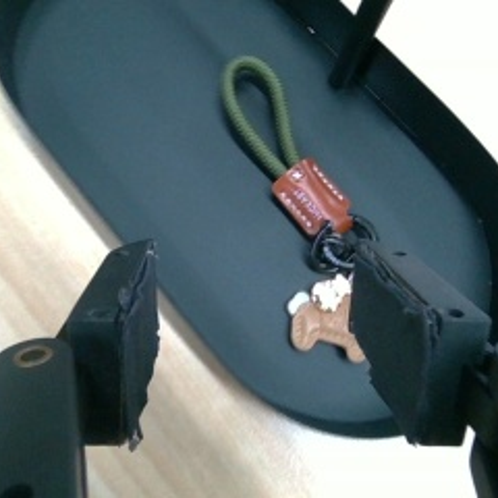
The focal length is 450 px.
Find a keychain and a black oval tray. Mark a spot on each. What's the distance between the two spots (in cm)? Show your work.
Keychain: at (297, 196), depth ~ 21.6 cm
Black oval tray: at (90, 133), depth ~ 23.1 cm
Difference in the image plane ~ 10.9 cm
Depth difference = 23.1 - 21.6 = 1.5 cm
Distance = sqrt(difference in the image plane**2 + depth difference**2) = sqrt(10.9**2 + 1.5**2) = 11.0 cm
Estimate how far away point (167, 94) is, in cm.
23.6
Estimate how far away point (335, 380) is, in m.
0.208
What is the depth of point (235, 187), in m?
0.226
